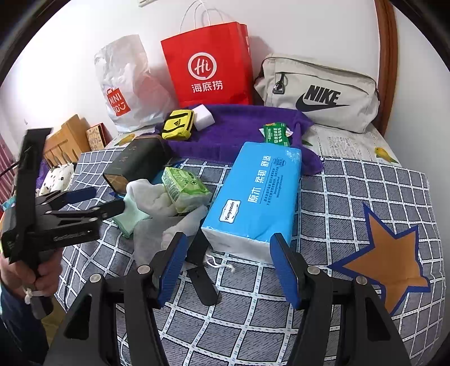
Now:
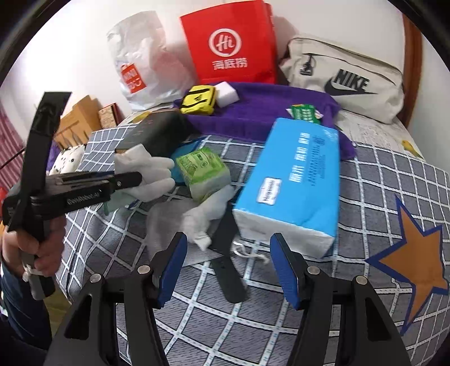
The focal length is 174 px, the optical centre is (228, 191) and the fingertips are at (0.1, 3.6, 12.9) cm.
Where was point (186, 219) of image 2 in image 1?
[166, 236]
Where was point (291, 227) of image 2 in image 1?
[248, 240]
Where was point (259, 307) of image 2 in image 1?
[230, 309]
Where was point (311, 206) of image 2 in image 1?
[266, 222]
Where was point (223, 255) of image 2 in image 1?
[198, 266]
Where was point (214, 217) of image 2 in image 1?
[190, 233]
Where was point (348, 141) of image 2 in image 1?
[315, 156]
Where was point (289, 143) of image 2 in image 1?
[252, 166]
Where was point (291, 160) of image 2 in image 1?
[251, 182]
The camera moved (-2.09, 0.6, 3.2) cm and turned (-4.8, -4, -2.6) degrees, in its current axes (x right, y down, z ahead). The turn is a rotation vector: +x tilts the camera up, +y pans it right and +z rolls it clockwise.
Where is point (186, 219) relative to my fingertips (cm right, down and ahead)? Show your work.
In image 1: (166, 236)
Lens distortion: small
Without the rotation = (166, 236) rotated by (4.8, 4, 2.6) degrees = (179, 217)
Shift in x = 179 - 186 = -7 px, too small to triangulate
Depth ≈ 17.5 cm
Right of the camera ≈ -4.4 cm
Down from the camera ≈ 2.9 cm
From the fingertips = (right, down, depth) - fingertips = (-4.4, 2.9, 17.5) - (0.1, 3.6, 12.9) = (-4.5, -0.7, 4.6) cm
Between the fingers? no
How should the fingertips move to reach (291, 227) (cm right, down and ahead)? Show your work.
In image 1: (248, 240)
Lens distortion: too large to triangulate
Depth ≈ 12.3 cm
Right of the camera ≈ 4.7 cm
Down from the camera ≈ 2.7 cm
From the fingertips = (right, down, depth) - fingertips = (4.7, 2.7, 12.3) - (0.1, 3.6, 12.9) = (4.6, -0.9, -0.6) cm
Between the fingers? maybe
